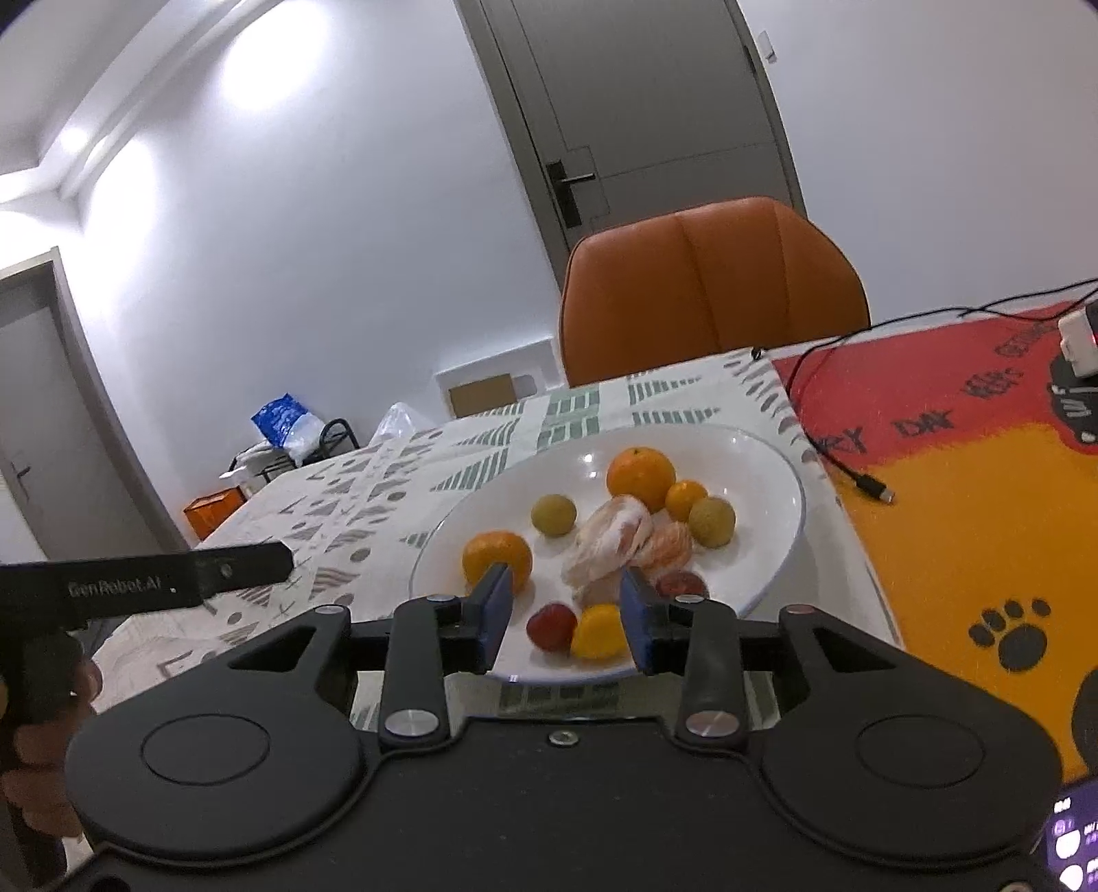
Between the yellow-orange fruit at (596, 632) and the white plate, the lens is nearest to the yellow-orange fruit.
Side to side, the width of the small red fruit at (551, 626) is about two centimetres.
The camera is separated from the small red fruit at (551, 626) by twenty-two centimetres.
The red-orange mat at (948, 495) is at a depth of twenty-three centimetres.
